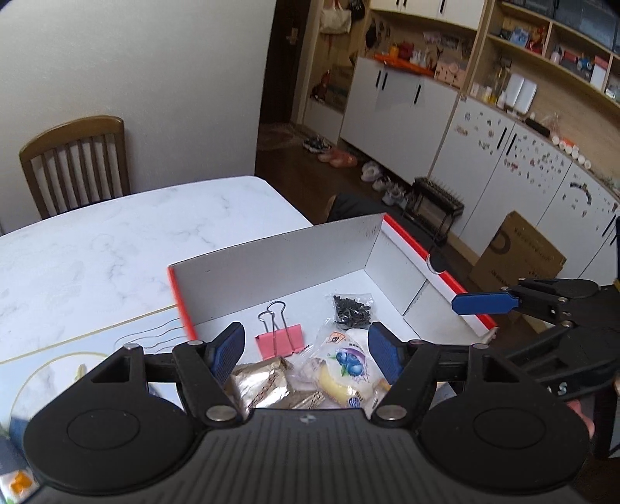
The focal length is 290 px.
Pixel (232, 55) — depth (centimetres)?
92.2
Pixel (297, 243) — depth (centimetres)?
33.0
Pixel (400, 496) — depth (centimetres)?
3.5
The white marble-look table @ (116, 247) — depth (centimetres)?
39.4
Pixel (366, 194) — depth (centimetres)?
216.4
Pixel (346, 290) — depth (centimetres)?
41.5
